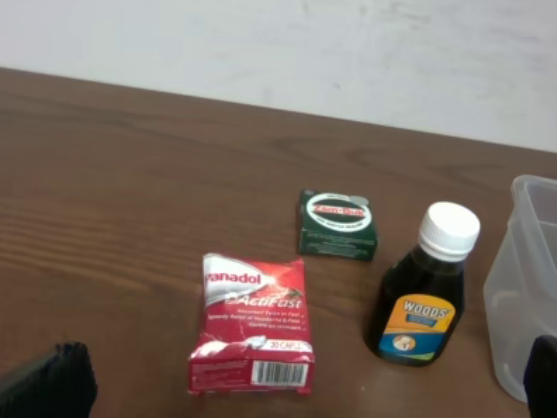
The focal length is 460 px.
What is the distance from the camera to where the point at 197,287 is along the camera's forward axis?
1.095ft

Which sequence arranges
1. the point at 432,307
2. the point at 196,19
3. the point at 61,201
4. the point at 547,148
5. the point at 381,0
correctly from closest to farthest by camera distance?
1. the point at 432,307
2. the point at 61,201
3. the point at 381,0
4. the point at 196,19
5. the point at 547,148

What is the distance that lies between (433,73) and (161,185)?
358 millimetres

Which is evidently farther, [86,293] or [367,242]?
[367,242]

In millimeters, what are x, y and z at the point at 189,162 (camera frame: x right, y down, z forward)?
(-92, -48, 477)

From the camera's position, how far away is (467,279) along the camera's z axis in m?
0.371

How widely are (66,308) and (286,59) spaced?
393 mm

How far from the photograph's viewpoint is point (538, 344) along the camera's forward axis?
0.295 feet

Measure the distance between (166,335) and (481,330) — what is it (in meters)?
0.222

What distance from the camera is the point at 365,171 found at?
50.4 cm

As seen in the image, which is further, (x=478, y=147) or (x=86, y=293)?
(x=478, y=147)

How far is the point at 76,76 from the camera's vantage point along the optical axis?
0.617 metres

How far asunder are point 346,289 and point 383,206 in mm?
130

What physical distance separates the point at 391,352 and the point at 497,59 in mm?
417

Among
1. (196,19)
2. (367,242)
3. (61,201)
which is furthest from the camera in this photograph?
(196,19)

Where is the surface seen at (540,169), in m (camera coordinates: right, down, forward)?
(0.332, -0.050, 0.559)

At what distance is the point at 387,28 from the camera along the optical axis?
532 mm

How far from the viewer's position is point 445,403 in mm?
276

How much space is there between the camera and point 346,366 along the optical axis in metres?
0.291

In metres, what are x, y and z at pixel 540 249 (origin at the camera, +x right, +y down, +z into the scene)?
(0.154, 0.024, 0.261)

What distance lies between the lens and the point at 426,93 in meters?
0.573

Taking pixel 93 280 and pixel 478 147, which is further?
pixel 478 147

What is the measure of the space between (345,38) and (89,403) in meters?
0.523
